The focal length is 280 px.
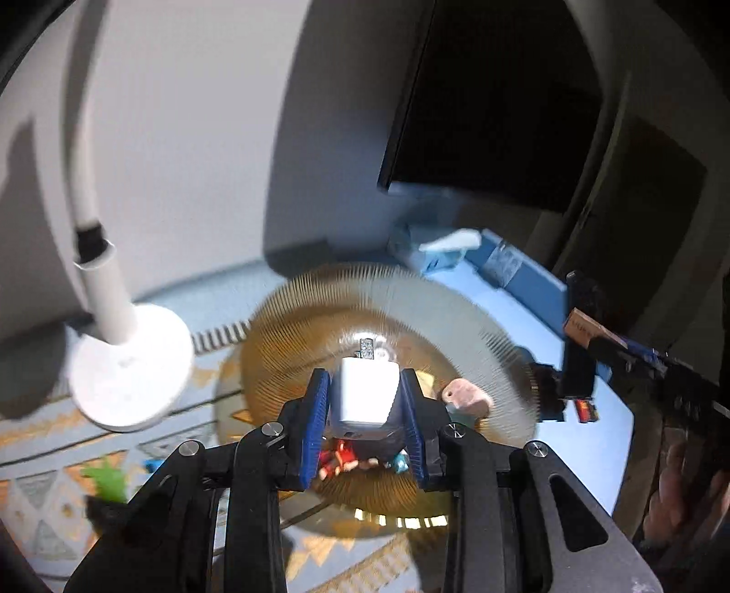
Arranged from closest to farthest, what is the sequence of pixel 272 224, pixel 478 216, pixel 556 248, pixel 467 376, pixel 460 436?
pixel 460 436 → pixel 467 376 → pixel 272 224 → pixel 478 216 → pixel 556 248

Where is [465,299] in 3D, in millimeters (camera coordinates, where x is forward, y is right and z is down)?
(314, 122, -6)

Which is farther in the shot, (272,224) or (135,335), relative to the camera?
(272,224)

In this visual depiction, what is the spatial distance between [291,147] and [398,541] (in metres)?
0.411

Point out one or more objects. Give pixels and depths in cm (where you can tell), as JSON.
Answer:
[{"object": "smooth white charger block", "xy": [364, 396], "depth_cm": 10.4}, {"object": "ribbed amber glass bowl", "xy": [461, 319]}]

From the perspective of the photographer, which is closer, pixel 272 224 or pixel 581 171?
pixel 272 224

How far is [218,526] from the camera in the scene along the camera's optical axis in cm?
11.0

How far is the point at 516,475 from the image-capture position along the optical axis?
6.1 cm

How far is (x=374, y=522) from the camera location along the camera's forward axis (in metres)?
0.173

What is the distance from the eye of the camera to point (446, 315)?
1.080ft

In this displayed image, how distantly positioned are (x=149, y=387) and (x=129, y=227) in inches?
6.79

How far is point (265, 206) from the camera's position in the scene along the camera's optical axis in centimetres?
32.2

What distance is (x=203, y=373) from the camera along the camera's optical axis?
0.791 feet

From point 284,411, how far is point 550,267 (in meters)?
1.869

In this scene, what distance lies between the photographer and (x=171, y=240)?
0.871 ft

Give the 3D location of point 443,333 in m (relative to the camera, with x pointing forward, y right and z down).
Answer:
(0.335, 0.101, 0.036)

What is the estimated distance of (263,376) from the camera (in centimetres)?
20.8

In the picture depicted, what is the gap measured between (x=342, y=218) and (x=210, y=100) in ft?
0.854
